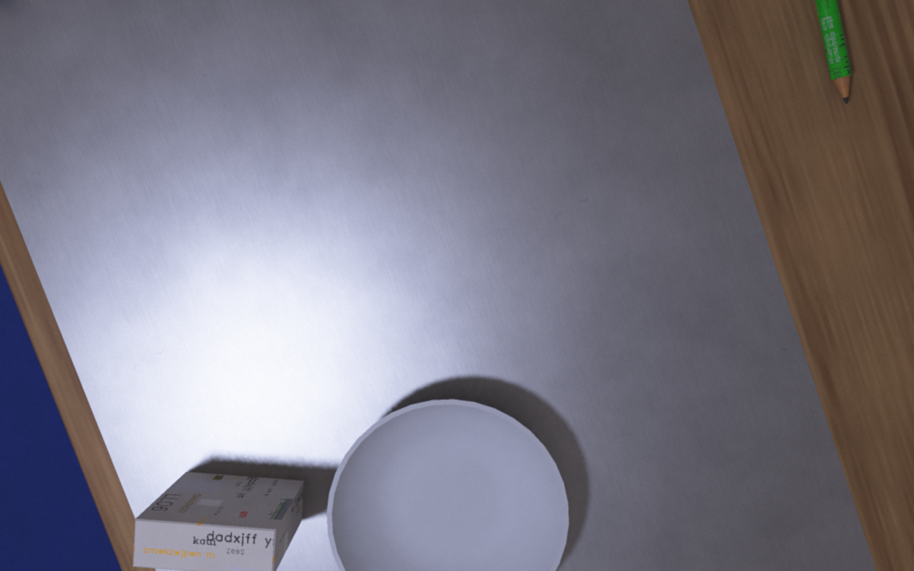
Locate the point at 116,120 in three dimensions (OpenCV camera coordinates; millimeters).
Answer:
(-206, -100, 506)

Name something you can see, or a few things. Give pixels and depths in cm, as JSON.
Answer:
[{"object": "box", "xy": [219, 524], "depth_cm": 44.1}]

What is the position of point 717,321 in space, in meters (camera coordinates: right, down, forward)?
(0.161, 0.022, 0.516)

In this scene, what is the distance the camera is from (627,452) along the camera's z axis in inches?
20.56

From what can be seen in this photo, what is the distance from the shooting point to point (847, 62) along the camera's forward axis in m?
0.494

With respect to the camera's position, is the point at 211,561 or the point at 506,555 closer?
the point at 211,561

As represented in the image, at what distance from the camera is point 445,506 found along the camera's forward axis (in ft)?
1.707

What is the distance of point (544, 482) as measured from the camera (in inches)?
19.69

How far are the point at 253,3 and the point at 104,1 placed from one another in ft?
0.292

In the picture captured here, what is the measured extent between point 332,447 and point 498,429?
0.106 meters

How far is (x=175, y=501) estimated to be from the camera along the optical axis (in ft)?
1.538

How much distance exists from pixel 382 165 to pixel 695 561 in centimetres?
31.6

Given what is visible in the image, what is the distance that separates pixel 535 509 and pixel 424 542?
74 millimetres

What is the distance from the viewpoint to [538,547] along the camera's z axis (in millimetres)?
504

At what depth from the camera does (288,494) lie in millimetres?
494

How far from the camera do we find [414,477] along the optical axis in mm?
519

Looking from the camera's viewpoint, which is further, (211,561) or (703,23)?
(703,23)
